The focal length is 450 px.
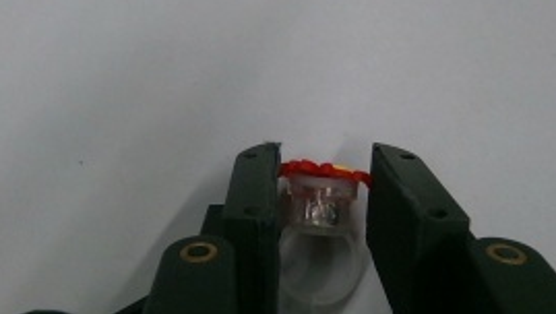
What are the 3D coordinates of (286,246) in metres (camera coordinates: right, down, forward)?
(0.002, 0.020, 0.102)

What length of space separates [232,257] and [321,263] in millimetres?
48

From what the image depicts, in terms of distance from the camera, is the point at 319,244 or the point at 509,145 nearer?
the point at 319,244

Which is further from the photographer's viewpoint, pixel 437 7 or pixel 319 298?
pixel 437 7

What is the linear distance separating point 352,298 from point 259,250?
52mm

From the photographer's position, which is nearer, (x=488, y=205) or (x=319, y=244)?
(x=319, y=244)

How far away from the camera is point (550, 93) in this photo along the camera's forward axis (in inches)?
5.38

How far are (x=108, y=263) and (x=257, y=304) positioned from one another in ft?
0.185

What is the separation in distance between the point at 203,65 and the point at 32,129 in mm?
51

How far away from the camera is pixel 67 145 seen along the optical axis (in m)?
0.125

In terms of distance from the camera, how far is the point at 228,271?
0.066m

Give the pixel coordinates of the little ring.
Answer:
[321, 205]

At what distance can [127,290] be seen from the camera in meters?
0.115

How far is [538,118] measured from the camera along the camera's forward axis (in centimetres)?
13.4

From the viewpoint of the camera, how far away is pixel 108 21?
0.447 ft

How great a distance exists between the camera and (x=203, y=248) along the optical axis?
72mm

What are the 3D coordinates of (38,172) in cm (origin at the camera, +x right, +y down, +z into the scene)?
(-6.5, 0.4, 12.2)

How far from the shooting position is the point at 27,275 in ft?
0.376
